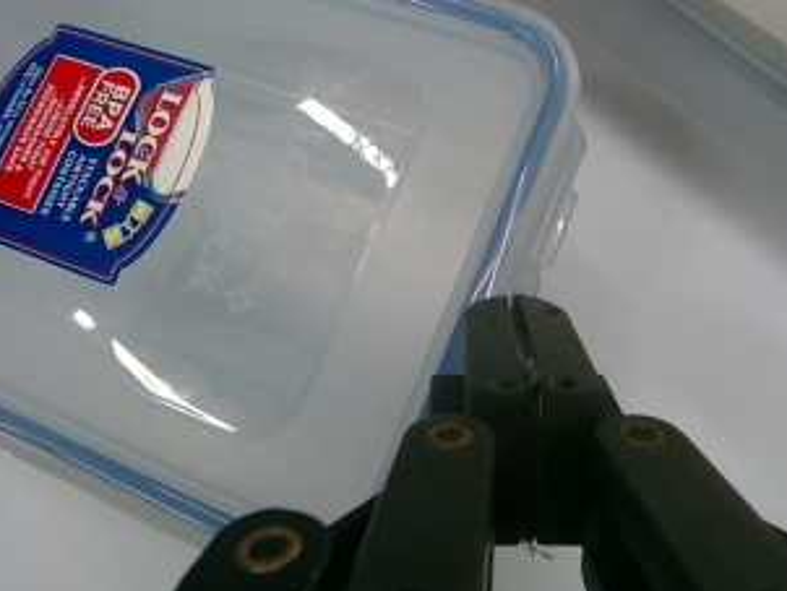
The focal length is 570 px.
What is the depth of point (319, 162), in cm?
9.6
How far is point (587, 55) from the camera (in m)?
0.19
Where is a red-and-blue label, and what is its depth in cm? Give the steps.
Position in the image: (89, 139)
Edge pixels: (43, 259), (127, 43)
Size in the image = √((127 - 43)² + (259 - 43)²) = 232 px
Real size ≈ 5.0 cm
Depth = focal length × real size / size in the image = 570 × 5.0 / 232 = 12.3 cm
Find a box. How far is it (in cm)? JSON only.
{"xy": [235, 188], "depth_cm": 11.6}
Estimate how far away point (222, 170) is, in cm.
11.7
